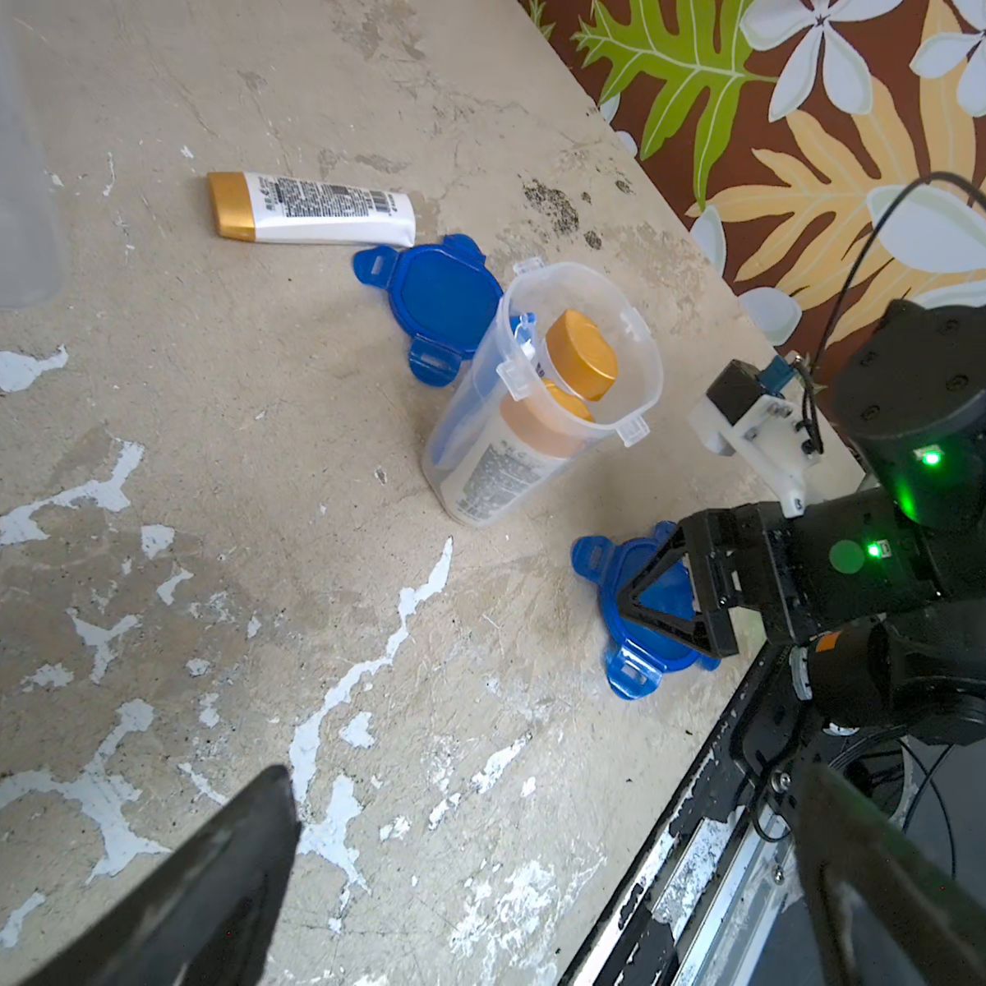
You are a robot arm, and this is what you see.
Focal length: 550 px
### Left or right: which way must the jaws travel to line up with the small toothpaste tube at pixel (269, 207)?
left

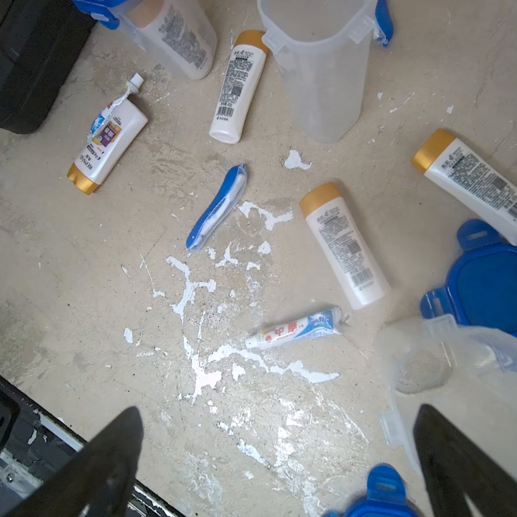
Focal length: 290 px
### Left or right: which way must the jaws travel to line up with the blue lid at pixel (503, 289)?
right

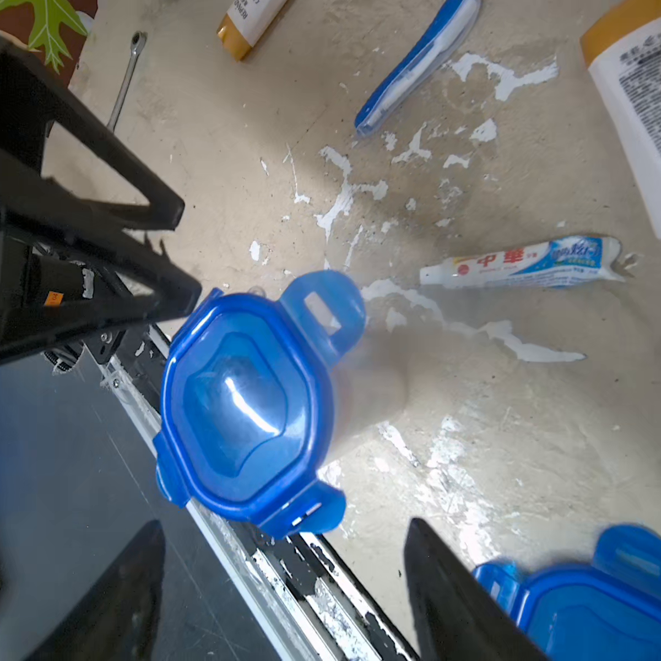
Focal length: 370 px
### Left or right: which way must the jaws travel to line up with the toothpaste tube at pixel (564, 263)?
right

